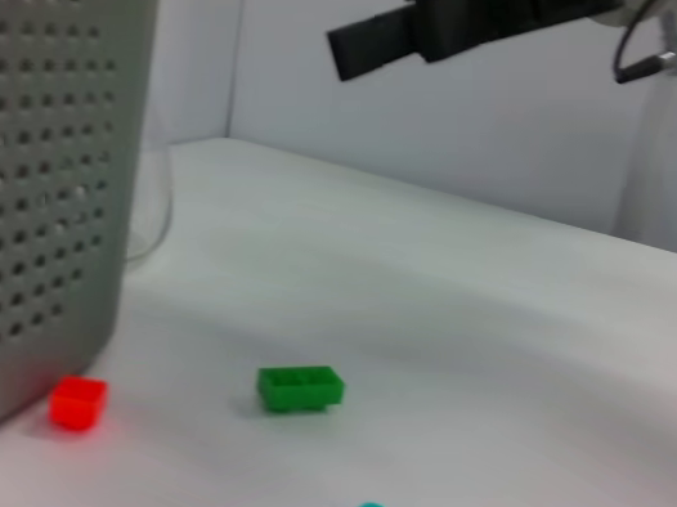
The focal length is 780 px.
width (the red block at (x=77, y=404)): 0.02 meters
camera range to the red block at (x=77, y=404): 0.27 meters
